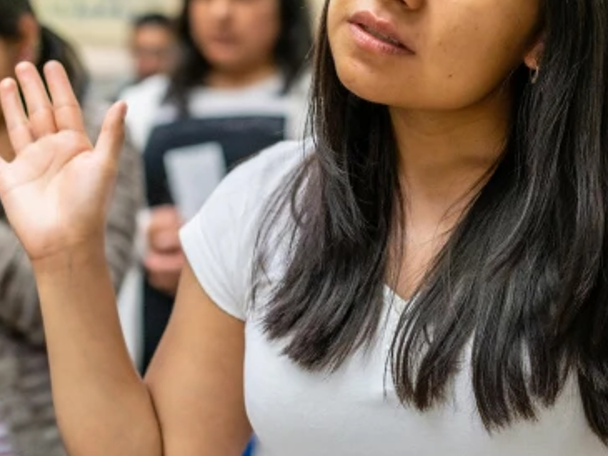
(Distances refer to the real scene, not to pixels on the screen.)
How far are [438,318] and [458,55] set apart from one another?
10.0 inches

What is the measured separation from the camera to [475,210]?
165cm

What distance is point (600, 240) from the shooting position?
61.5 inches

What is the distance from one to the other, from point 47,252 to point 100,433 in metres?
0.19

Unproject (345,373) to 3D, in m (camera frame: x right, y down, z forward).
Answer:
(0.04, 0.14, 1.60)

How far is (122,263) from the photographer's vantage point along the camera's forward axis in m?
2.80

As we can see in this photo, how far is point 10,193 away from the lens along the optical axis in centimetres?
166

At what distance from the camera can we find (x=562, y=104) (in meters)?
1.60

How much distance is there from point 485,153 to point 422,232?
11cm

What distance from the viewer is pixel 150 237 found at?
3.28m

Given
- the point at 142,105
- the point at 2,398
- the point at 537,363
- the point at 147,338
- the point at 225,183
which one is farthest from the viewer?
the point at 142,105

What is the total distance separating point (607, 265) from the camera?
156cm

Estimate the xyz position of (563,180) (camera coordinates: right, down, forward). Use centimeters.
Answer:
(26, -5, 162)

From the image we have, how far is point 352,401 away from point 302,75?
2231 mm

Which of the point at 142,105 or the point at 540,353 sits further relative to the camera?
the point at 142,105

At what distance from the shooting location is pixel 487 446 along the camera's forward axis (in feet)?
5.08

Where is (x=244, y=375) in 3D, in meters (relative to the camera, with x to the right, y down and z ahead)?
(-0.06, 0.16, 1.73)

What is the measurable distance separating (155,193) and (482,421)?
201 centimetres

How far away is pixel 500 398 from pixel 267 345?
258 mm

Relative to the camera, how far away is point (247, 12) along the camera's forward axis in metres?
3.82

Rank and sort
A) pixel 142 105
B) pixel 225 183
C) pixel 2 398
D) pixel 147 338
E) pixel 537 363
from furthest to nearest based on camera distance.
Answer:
pixel 142 105, pixel 147 338, pixel 2 398, pixel 225 183, pixel 537 363

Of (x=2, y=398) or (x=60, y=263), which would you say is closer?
(x=60, y=263)
